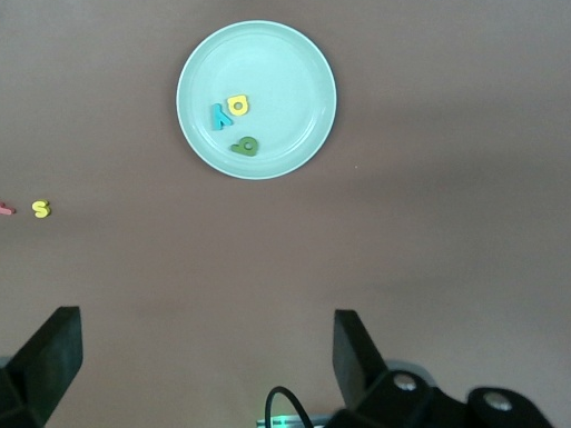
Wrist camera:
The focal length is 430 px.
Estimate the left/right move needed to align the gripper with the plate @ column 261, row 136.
It comes to 42 mm to the right.

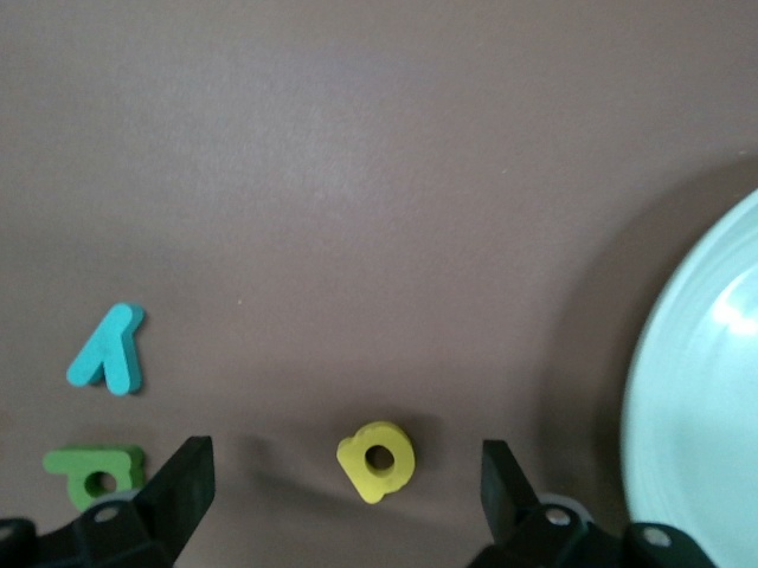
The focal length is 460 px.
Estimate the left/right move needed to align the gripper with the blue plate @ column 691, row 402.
It comes to 119 mm to the right.

